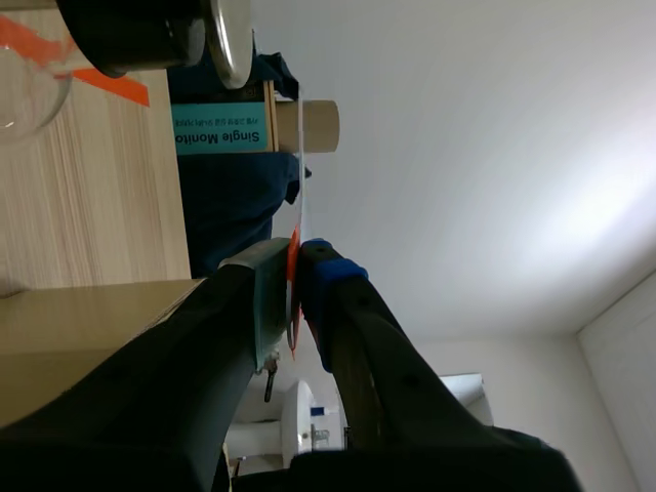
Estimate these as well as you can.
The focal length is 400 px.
1. Depth of point (426, 119) from the viewer?
1.15 m.
2. I need the actual distance from point (511, 31) to point (242, 74), not the on-screen one.
1.07 m.
3. What's the distance to point (511, 31) from the camera position?
0.96 m.
4. What distance separates point (426, 258) from the camera?
1.73 m.
5. At what distance from the camera does point (421, 254) appear?
1.71 m.
6. If you measured straight from point (321, 440) to point (426, 119) with a ruler, what would you get?
1.89 m.
